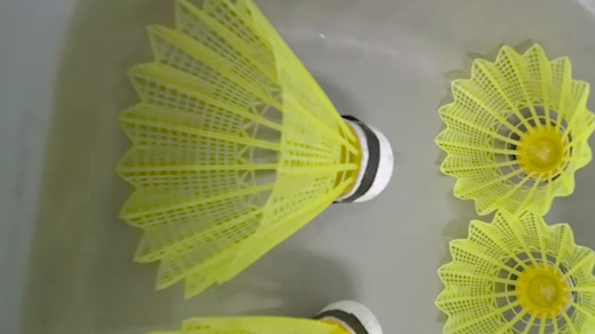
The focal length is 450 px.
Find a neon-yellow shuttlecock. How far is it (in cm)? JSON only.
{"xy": [521, 125], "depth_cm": 19.9}
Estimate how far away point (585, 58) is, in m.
0.182
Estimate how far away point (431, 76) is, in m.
0.189
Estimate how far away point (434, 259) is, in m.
0.192
